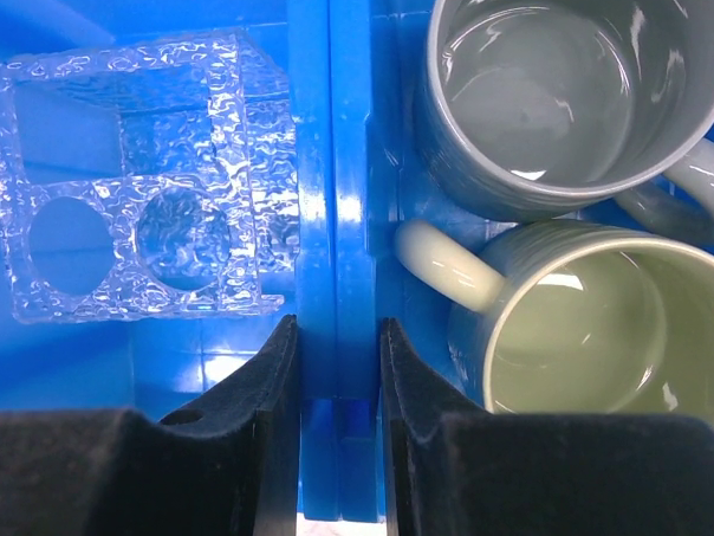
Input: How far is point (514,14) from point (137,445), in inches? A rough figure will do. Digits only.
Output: 9
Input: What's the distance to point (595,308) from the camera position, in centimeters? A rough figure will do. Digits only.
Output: 21
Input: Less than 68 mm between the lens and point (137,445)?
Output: yes
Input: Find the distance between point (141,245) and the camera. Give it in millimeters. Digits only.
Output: 181
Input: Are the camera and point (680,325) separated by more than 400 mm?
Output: no
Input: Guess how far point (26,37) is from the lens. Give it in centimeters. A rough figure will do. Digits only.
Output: 20
